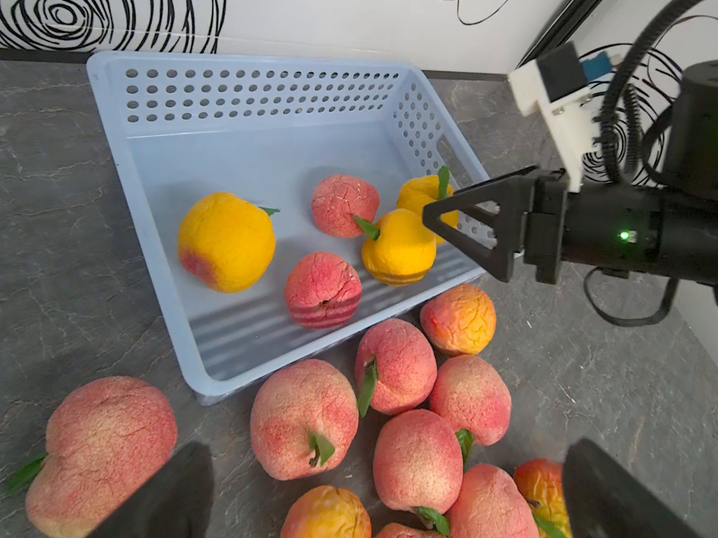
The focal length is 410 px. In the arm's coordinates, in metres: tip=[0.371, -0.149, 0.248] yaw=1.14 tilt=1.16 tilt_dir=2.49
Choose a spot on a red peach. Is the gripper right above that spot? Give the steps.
Red peach: at (112, 432)
Going straight down, the gripper lands at: (221, 516)
Error right in the picture ≈ -0.072 m
Error up in the picture ≈ 0.031 m
Picture right, in the arm's axes = (cos(yaw), sin(yaw)) = (cos(1.14), sin(1.14)) = (0.418, 0.909)
Picture up, in the arm's axes = (-sin(yaw), cos(yaw)) = (-0.909, 0.418)
Move = error right × picture right + error up × picture up = -0.072 × (0.418, 0.909) + 0.031 × (-0.909, 0.418) = (-0.058, -0.052) m
Goal = tip + move = (0.371, -0.149) + (-0.058, -0.052) = (0.313, -0.201) m
Length of the move = √((-0.058)² + (-0.052)²) = 0.078 m
Lined up (within 0.02 m)? 0.078 ≥ 0.02, so no
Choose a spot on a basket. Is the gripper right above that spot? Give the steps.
Basket: at (246, 125)
Going straight down, the gripper lands at: (221, 516)
Error right in the picture ≈ -0.051 m, after correcting for the viewing angle (in raw pixels, the point is right of the landing spot)
Error up in the picture ≈ 0.319 m
Picture right, in the arm's axes = (cos(yaw), sin(yaw)) = (cos(1.14), sin(1.14)) = (0.418, 0.909)
Picture up, in the arm's axes = (-sin(yaw), cos(yaw)) = (-0.909, 0.418)
Move = error right × picture right + error up × picture up = -0.051 × (0.418, 0.909) + 0.319 × (-0.909, 0.418) = (-0.311, 0.087) m
Goal = tip + move = (0.371, -0.149) + (-0.311, 0.087) = (0.060, -0.062) m
Length of the move = √((-0.311)² + 0.087²) = 0.323 m
Lined up (within 0.02 m)? 0.323 ≥ 0.02, so no
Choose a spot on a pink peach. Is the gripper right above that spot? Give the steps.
Pink peach: at (323, 288)
Going straight down, the gripper lands at: (221, 516)
Error right in the picture ≈ 0.036 m
Error up in the picture ≈ 0.139 m
Picture right, in the arm's axes = (cos(yaw), sin(yaw)) = (cos(1.14), sin(1.14)) = (0.418, 0.909)
Picture up, in the arm's axes = (-sin(yaw), cos(yaw)) = (-0.909, 0.418)
Move = error right × picture right + error up × picture up = 0.036 × (0.418, 0.909) + 0.139 × (-0.909, 0.418) = (-0.111, 0.091) m
Goal = tip + move = (0.371, -0.149) + (-0.111, 0.091) = (0.260, -0.058) m
Length of the move = √((-0.111)² + 0.091²) = 0.144 m
Lined up (within 0.02 m)? 0.144 ≥ 0.02, so no
